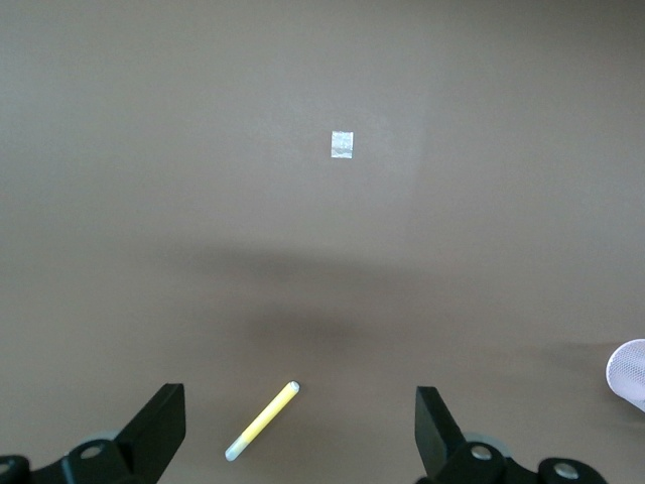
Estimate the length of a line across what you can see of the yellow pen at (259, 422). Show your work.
Physical span ≈ 13.5 cm
Edge pixels: (226, 459), (296, 383)
Span in the image = √((296 − 226)² + (459 − 383)²) = 103 px
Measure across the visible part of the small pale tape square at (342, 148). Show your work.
Physical span ≈ 3.1 cm
Edge pixels: (342, 131), (342, 158)
Span in the image = 158 − 131 = 27 px
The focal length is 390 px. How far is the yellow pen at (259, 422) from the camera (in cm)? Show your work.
Distance from the camera = focal length × physical span ÷ span in the image = 390 × 13.5 ÷ 103 = 51.1 cm
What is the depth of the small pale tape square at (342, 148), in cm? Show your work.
Distance from the camera = focal length × physical span ÷ span in the image = 390 × 3.1 ÷ 27 = 44.8 cm
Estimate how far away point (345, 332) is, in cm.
47.9
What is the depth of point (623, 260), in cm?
46.8
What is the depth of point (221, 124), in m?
0.444
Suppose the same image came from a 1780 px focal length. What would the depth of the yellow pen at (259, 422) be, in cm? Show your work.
Distance from the camera = focal length × physical span ÷ span in the image = 1780 × 13.5 ÷ 103 = 233.3 cm
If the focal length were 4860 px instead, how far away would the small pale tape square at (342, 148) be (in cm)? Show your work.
Distance from the camera = focal length × physical span ÷ span in the image = 4860 × 3.1 ÷ 27 = 558.0 cm
